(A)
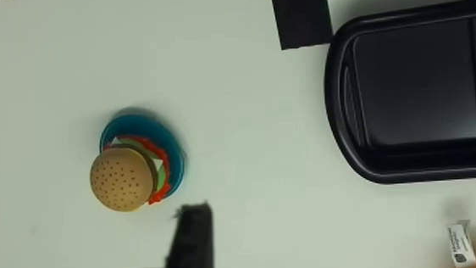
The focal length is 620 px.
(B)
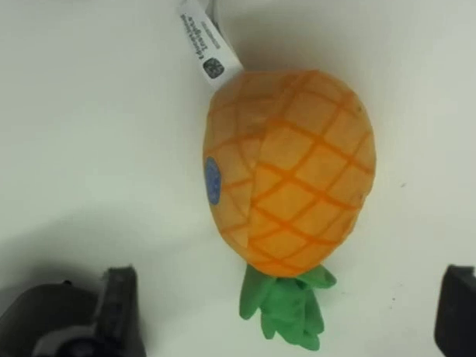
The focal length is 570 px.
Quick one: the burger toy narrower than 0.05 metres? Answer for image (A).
no
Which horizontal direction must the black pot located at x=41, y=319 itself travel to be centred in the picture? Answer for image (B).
right
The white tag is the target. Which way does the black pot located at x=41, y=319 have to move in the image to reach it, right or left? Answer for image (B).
right
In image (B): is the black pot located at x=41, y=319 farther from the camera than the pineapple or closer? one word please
farther
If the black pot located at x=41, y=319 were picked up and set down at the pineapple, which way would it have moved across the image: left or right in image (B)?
right
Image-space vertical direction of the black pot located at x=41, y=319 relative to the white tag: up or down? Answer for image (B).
down
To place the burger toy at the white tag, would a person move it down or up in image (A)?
down
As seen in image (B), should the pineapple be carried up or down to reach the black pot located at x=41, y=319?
down
